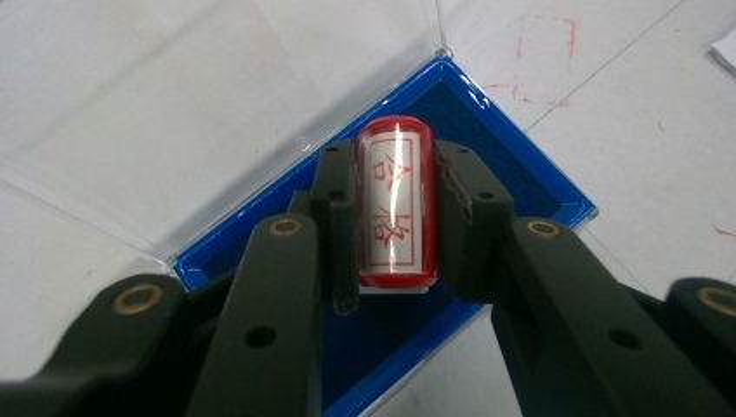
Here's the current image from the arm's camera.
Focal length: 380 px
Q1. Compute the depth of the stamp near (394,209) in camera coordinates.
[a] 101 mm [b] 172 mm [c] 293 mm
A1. a

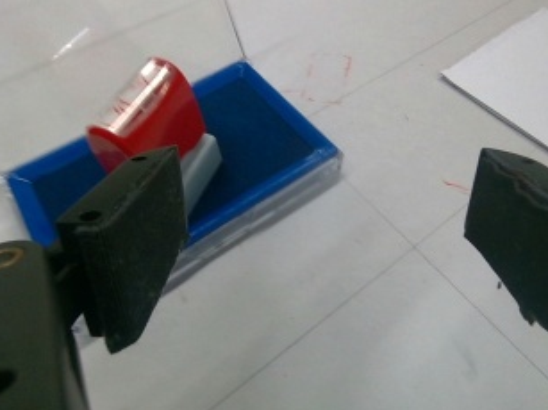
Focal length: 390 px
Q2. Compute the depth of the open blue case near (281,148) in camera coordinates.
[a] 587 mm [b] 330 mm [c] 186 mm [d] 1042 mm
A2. c

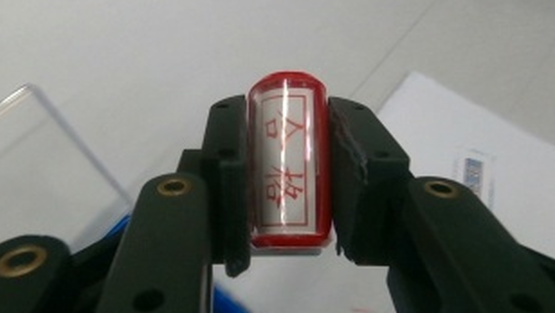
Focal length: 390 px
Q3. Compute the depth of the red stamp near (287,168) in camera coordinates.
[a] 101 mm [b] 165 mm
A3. a

